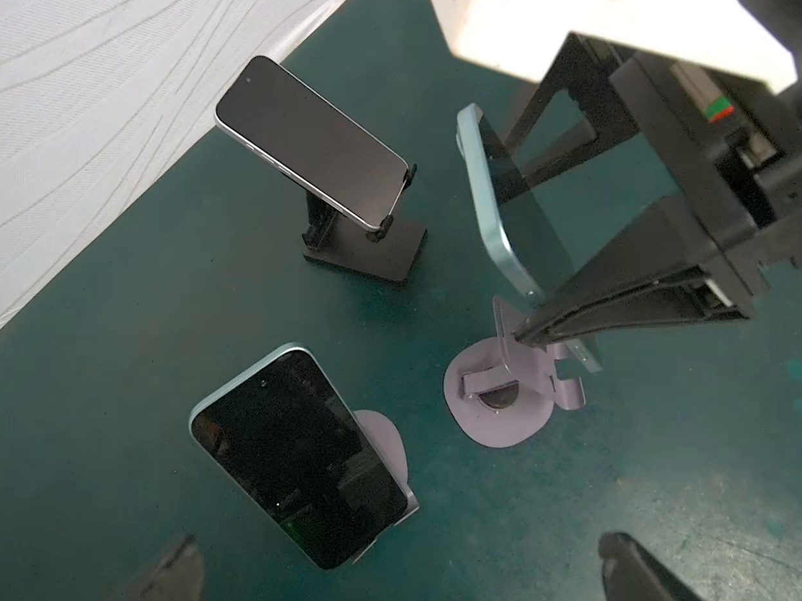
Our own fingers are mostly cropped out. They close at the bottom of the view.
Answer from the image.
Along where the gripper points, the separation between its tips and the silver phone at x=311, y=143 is 29.9 cm.
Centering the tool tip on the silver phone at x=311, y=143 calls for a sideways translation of 6.4 cm left.
